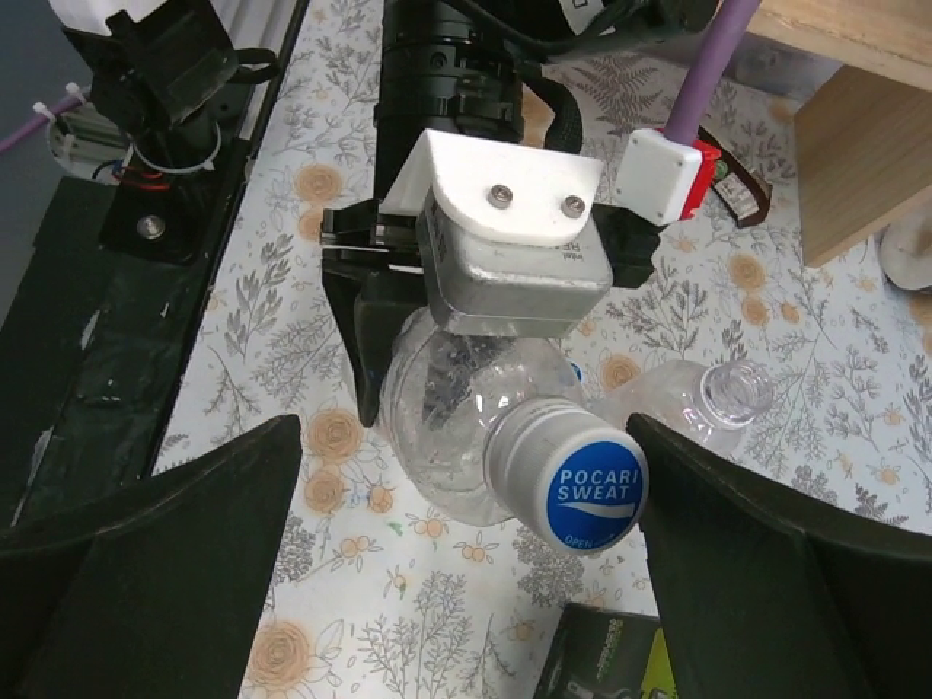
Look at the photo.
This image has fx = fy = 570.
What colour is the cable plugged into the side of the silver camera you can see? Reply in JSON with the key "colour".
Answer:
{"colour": "purple"}
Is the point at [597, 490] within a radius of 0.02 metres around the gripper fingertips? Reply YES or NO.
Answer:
NO
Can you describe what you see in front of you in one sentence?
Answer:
Another robot arm's black gripper, with a silver camera on a white mount, is at a clear plastic bottle above a floral-patterned surface, with another clear bottle and a dark box nearby.
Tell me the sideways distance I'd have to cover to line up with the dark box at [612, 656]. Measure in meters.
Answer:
right: 0.082 metres
